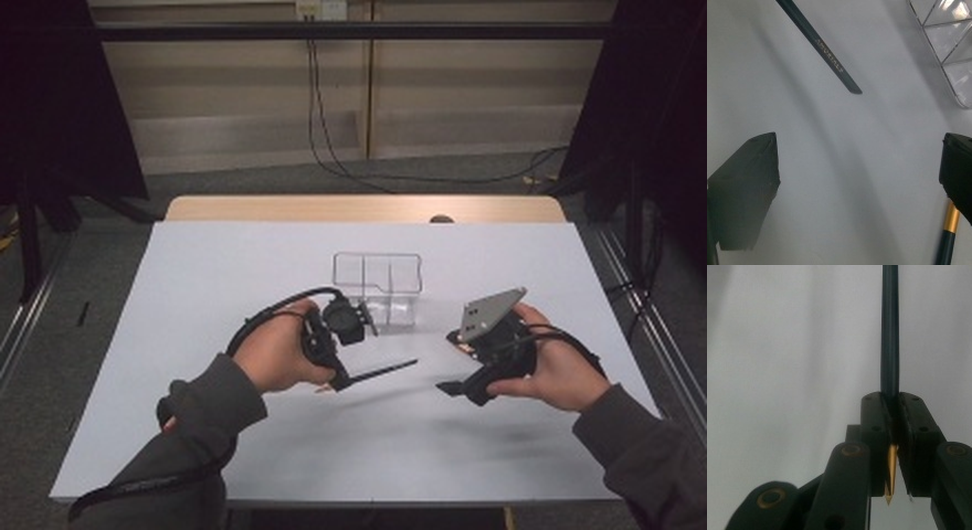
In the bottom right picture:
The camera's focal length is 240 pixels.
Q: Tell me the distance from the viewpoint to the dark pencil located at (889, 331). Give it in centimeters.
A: 8 cm
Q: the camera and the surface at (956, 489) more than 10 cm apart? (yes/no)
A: no
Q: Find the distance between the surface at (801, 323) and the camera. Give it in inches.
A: 6 in
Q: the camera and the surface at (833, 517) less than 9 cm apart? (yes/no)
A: yes
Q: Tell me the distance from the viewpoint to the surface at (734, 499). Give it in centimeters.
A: 16 cm
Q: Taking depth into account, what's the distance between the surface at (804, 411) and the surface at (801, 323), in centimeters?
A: 6 cm
